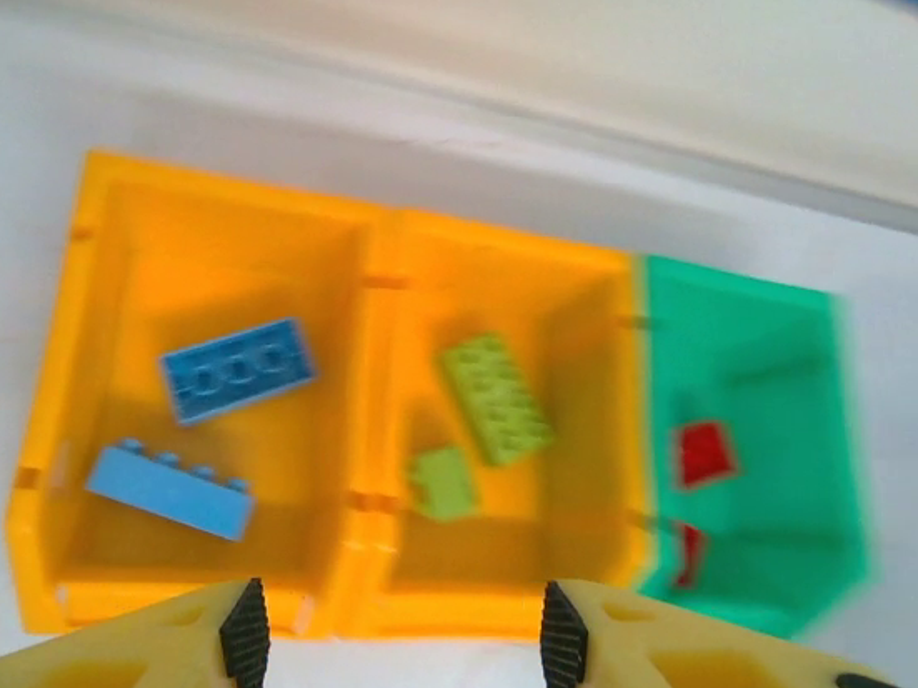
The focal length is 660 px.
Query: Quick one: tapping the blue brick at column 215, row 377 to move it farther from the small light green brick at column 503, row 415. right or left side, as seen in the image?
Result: Right.
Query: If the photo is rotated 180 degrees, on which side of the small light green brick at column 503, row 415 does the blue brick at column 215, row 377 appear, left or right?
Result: Right.
